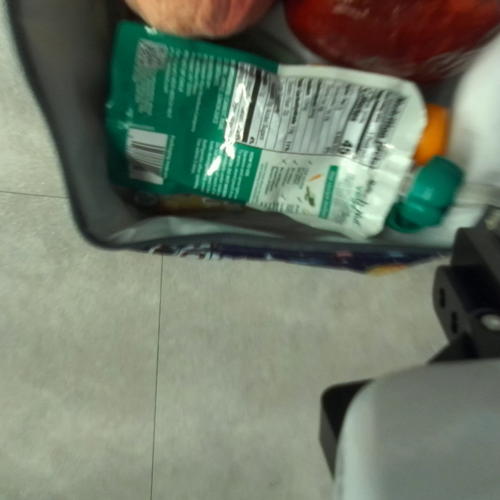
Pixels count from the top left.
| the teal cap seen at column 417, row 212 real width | 19 millimetres |
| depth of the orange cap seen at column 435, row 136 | 225 millimetres |
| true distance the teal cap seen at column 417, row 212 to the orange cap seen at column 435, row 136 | 37 millimetres |
